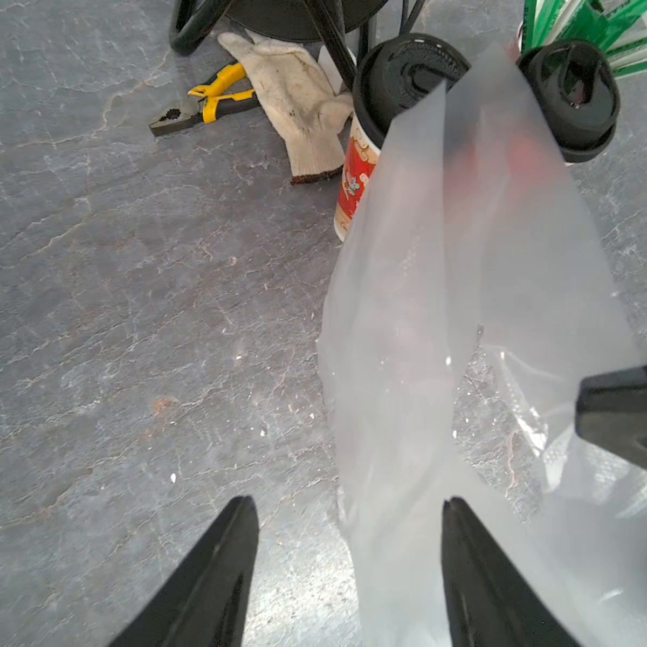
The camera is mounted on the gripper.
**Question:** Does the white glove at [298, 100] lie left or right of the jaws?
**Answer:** Left

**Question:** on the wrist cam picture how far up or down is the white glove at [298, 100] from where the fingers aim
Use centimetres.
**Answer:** Up: 10.6cm

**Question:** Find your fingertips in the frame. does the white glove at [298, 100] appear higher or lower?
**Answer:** Higher

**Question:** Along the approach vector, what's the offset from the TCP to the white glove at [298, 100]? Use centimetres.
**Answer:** 39.5cm

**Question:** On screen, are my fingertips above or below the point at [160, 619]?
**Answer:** Above

